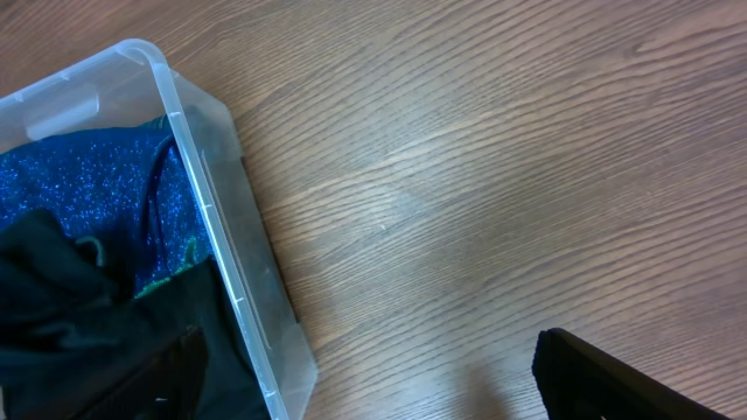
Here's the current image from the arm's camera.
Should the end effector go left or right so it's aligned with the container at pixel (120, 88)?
Left, judging by the image.
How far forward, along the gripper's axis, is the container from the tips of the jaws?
29.8cm or so.
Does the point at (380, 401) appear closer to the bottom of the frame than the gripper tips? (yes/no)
Yes.
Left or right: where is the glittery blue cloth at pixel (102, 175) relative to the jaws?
Should be left.
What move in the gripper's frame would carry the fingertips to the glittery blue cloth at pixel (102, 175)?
The gripper should go 24.3cm left, 4.2cm down and 24.6cm forward.
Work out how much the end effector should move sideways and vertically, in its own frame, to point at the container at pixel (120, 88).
Aligning the claw with the container at pixel (120, 88) in the tool frame takes 23.9cm left and 2.8cm up.
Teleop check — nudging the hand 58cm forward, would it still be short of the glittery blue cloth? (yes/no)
no
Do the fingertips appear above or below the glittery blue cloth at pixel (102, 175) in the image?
In the image, the fingertips are below the glittery blue cloth at pixel (102, 175).
